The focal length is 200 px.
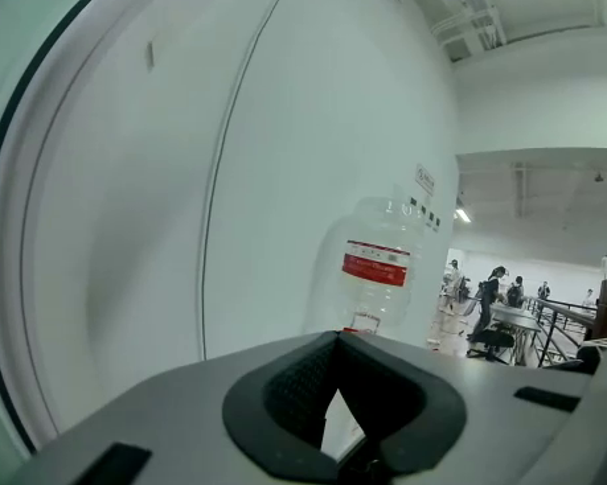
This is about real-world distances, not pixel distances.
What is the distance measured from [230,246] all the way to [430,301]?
142.9 cm

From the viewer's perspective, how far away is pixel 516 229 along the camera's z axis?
3125 millimetres

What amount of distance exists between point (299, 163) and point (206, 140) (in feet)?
0.825

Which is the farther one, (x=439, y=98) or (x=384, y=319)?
(x=439, y=98)

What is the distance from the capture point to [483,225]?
149.23 inches

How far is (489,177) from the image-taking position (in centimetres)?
293.9

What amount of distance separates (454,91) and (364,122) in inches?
63.26

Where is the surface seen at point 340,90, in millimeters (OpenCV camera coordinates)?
(112, -535, 588)

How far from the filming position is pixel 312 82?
0.528m

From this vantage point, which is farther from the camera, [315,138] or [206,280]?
[315,138]

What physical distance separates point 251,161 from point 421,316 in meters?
1.387

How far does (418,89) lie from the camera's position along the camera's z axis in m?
0.875

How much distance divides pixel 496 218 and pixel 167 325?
598.0cm

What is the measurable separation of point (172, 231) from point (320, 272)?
43.5 centimetres

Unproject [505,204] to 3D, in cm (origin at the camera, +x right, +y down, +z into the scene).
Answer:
(494.0, -94.8, 337.5)

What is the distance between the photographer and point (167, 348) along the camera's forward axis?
1.345 ft

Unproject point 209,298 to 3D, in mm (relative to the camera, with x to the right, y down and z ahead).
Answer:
(-228, 133, 465)

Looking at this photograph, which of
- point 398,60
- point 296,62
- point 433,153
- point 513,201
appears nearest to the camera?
point 296,62

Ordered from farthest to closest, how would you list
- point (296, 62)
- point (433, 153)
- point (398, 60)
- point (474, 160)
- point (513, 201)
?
point (513, 201) → point (474, 160) → point (433, 153) → point (398, 60) → point (296, 62)

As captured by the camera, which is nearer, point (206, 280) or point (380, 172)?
point (206, 280)

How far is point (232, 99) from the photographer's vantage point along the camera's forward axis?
42.2 cm

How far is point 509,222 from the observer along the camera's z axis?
326.7cm

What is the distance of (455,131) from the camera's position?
1.268m
